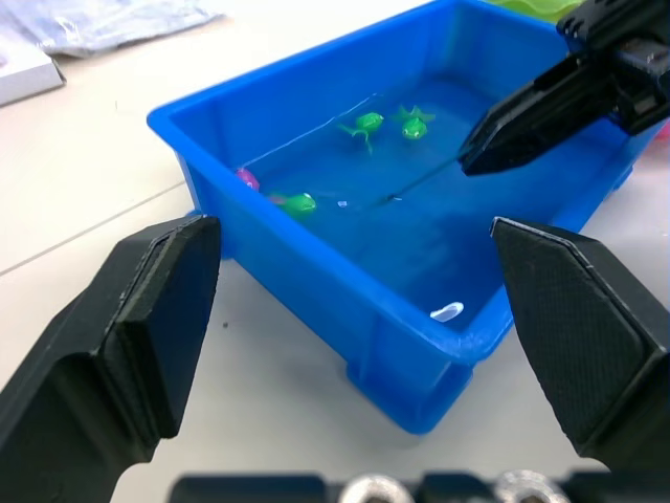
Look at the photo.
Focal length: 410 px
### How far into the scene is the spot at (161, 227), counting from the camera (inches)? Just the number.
3.1

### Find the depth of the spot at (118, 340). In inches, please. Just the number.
2.2

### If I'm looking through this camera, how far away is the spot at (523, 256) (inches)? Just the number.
3.4

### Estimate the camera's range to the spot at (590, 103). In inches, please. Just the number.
7.8

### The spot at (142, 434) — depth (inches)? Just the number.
2.5

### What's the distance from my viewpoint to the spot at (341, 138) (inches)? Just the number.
11.7

